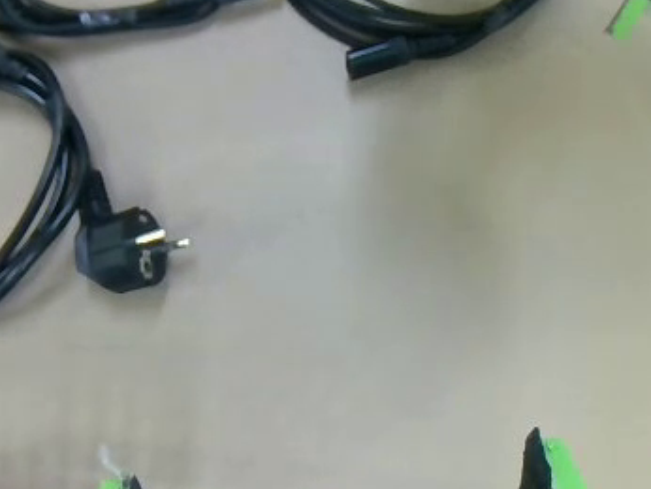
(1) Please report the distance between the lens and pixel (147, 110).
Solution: about 0.339 meters
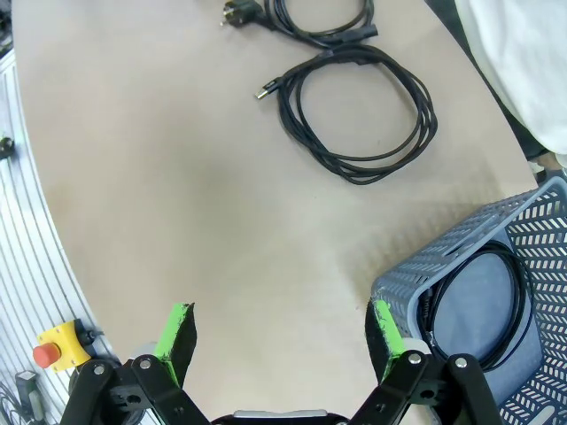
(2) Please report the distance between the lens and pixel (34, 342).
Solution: about 0.455 meters
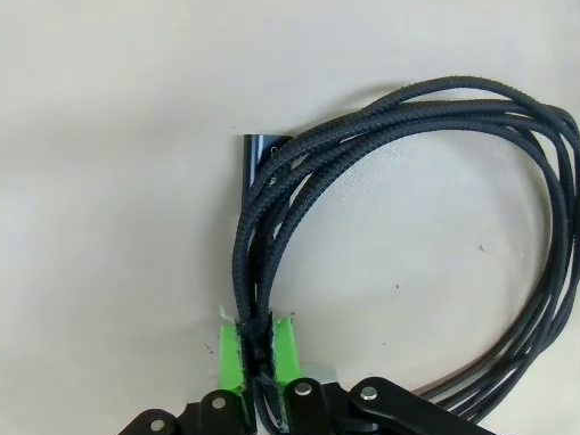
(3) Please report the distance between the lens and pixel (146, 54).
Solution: about 0.132 meters
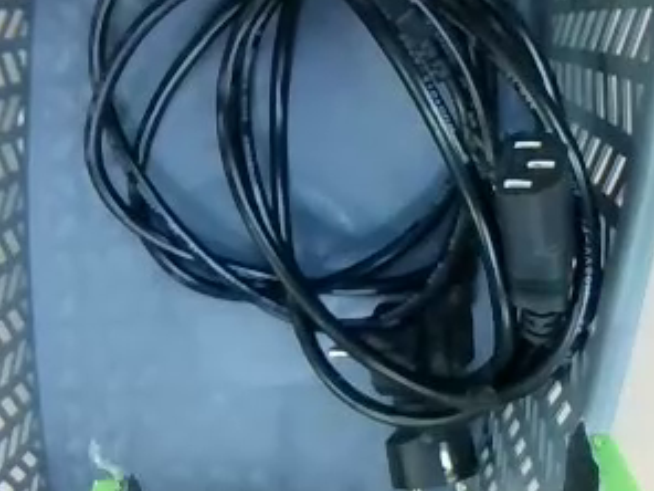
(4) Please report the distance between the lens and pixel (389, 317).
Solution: about 0.311 meters
